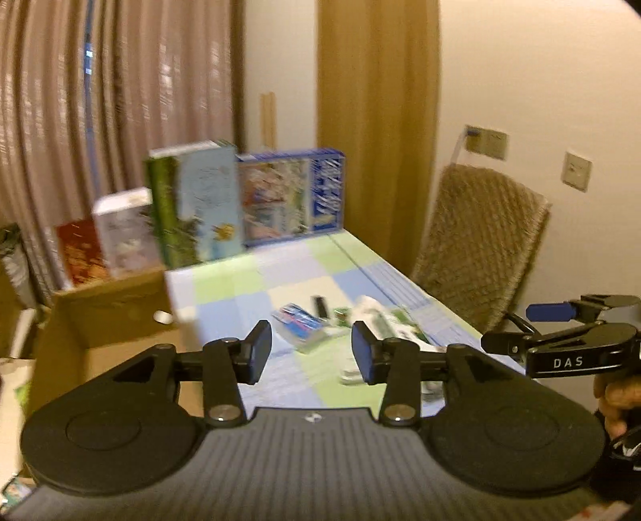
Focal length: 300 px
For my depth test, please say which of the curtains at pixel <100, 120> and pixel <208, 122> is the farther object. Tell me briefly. That would be pixel <208, 122>.
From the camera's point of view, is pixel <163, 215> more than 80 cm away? No
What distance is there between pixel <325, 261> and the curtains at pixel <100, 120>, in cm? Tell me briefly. It's about 129.5 cm.
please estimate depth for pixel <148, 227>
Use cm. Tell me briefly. Approximately 59.0 cm.
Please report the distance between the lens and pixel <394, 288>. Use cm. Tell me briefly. Depth: 61.8 cm.
